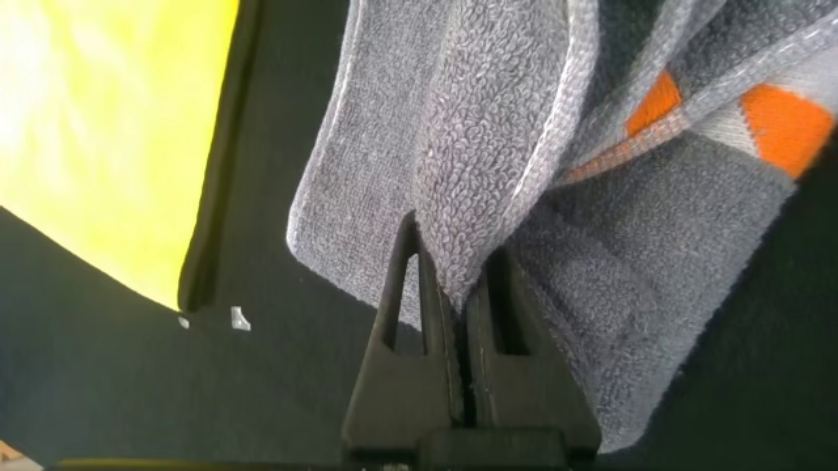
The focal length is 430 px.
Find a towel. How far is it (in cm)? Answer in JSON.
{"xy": [595, 132], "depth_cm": 12.5}
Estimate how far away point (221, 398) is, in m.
0.258
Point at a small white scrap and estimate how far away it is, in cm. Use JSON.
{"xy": [240, 322], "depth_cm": 24.6}
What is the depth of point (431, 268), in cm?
10.0
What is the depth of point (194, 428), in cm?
27.1
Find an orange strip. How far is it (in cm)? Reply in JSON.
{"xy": [790, 123], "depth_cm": 11.5}
